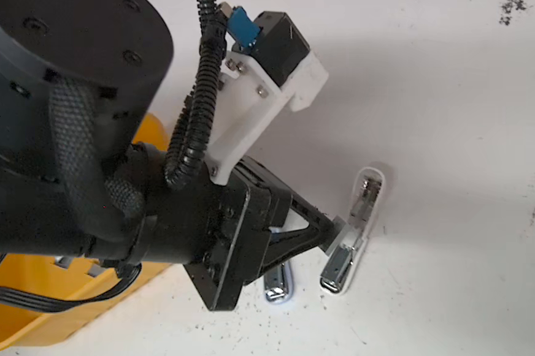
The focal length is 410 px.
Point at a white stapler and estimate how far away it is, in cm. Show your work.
Location: (367, 193)
Endpoints: (329, 292), (376, 169)
Span in the image = √((376 − 329)² + (292 − 169)²) = 132 px
True span ≈ 12.0 cm
Distance from the camera = focal length × true span / span in the image = 410 × 12.0 / 132 = 37.3 cm
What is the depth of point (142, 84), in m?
0.14
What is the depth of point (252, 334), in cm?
37.6
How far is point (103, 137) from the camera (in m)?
0.14
